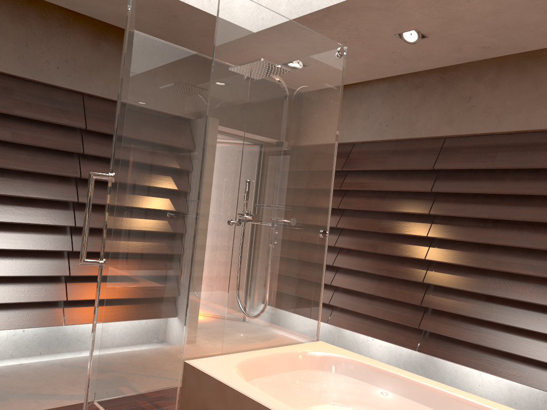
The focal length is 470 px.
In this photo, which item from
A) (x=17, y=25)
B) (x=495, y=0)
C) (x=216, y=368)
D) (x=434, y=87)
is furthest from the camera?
(x=434, y=87)

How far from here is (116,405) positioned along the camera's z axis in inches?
108

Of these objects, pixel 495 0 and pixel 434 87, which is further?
pixel 434 87

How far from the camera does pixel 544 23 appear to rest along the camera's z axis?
2.85 m

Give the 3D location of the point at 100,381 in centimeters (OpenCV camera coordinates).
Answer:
(-101, 103, 278)

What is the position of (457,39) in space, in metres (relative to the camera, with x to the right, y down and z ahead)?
(1.25, -1.12, 3.22)

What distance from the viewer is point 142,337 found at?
2.94 m

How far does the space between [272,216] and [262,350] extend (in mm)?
676

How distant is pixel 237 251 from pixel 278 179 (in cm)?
43

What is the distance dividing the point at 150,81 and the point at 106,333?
1534 millimetres

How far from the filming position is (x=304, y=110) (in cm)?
254

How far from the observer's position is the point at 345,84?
14.8 ft

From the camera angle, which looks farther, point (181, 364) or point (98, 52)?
point (98, 52)

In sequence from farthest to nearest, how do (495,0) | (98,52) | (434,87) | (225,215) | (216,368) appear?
(434,87) > (98,52) > (495,0) > (225,215) > (216,368)

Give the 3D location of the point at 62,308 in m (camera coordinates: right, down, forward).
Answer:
(-1.68, 0.82, 3.77)

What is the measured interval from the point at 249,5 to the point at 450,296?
2.73 meters

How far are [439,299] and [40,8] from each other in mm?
3777

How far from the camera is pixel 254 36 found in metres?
2.30

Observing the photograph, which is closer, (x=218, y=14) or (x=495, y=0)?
(x=218, y=14)

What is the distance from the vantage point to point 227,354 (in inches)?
89.7

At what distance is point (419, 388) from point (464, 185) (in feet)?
6.82

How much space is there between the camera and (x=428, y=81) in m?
4.13

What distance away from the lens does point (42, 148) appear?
354cm
